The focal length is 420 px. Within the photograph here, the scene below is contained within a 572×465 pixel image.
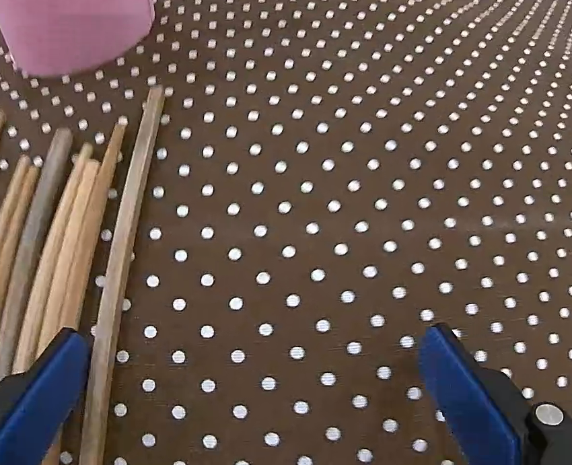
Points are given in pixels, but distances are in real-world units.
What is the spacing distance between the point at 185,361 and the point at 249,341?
0.02 meters

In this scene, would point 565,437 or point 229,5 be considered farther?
point 229,5

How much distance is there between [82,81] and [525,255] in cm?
19.5

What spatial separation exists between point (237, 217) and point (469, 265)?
0.08 meters

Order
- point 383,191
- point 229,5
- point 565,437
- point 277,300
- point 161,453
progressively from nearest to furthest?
point 565,437 < point 161,453 < point 277,300 < point 383,191 < point 229,5

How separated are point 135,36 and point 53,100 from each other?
49mm

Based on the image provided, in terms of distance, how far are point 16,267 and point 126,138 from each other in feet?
0.21

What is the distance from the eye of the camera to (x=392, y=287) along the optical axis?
12.7 cm

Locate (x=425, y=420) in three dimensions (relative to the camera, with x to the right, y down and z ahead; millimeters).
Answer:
(42, 55, 108)

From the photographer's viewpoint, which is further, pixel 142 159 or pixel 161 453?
pixel 142 159

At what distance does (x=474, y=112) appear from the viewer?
0.17 metres

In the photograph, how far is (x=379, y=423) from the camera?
10.7 centimetres

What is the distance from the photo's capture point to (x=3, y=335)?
103 mm

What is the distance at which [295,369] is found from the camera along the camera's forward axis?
11.3cm

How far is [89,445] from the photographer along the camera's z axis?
9.5cm

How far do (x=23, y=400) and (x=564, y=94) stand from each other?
267 millimetres

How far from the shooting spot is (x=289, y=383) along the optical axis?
0.11 metres

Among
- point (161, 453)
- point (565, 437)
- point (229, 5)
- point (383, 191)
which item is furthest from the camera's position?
point (229, 5)

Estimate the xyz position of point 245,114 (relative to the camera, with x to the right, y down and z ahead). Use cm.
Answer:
(-1.5, -4.5, 15.4)

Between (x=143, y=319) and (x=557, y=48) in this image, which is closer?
(x=143, y=319)

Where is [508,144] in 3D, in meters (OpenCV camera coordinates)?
(0.098, -0.037, 0.161)

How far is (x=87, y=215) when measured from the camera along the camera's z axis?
125 mm

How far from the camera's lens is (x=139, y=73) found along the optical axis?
0.534 ft
